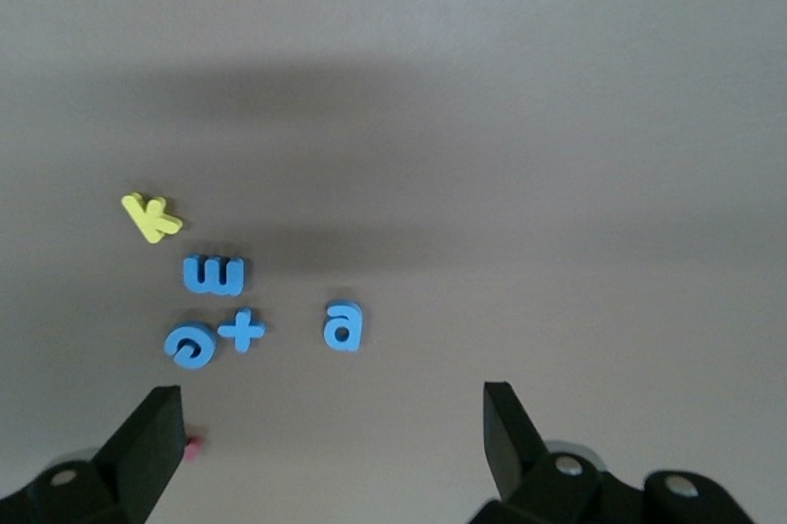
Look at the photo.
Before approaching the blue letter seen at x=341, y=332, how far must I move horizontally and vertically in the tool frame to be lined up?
Left by 4mm, then down by 41mm.

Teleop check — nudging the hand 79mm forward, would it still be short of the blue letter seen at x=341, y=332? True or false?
True.

